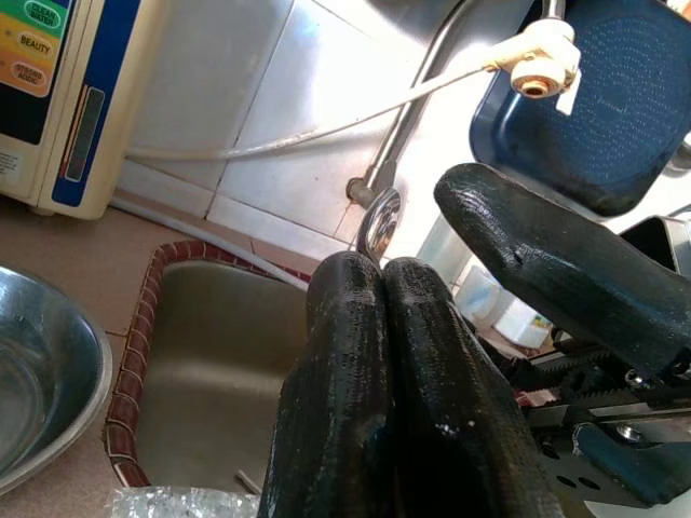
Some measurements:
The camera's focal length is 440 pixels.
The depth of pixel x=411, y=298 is 0.080 m.
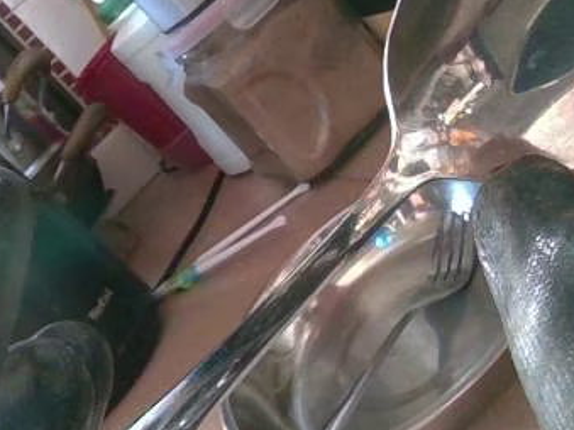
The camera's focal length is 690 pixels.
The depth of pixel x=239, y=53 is 0.457 m.
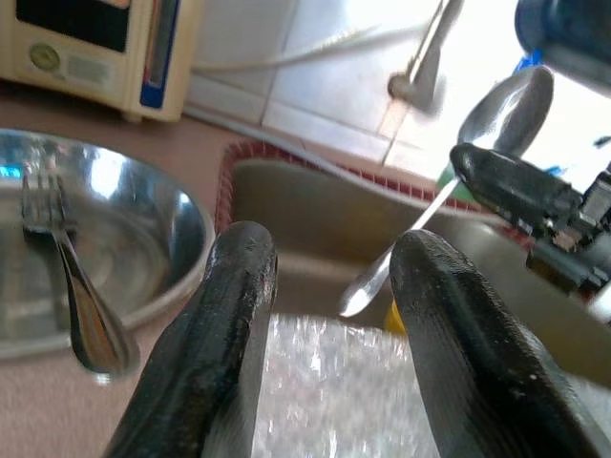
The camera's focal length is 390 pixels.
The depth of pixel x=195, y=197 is 0.226 m.
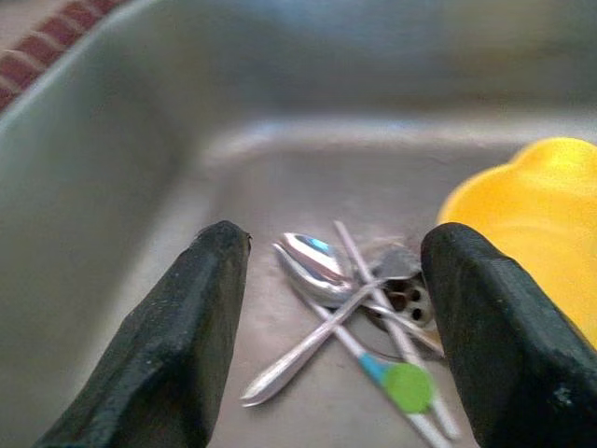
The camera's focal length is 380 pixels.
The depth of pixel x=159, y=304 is 0.065 m.
